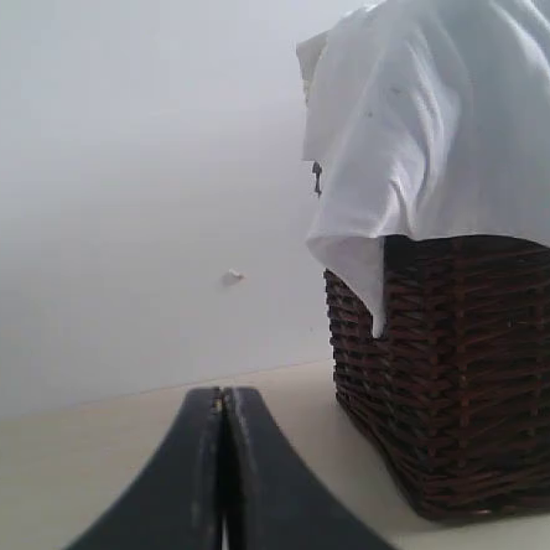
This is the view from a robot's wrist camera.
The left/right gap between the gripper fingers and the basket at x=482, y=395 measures 184 mm to the right.
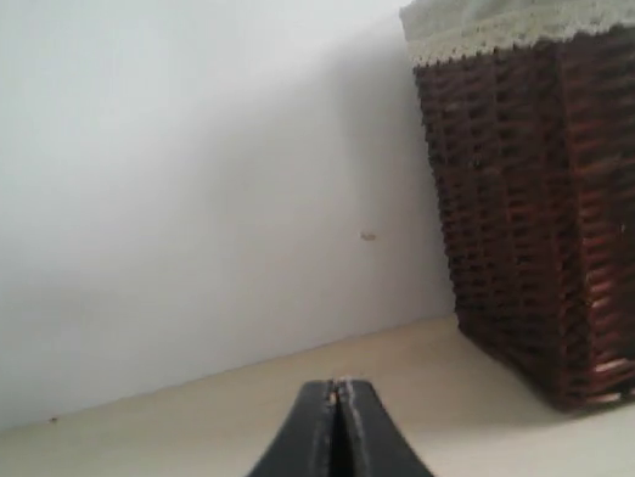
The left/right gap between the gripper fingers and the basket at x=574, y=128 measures 167 mm to the right.
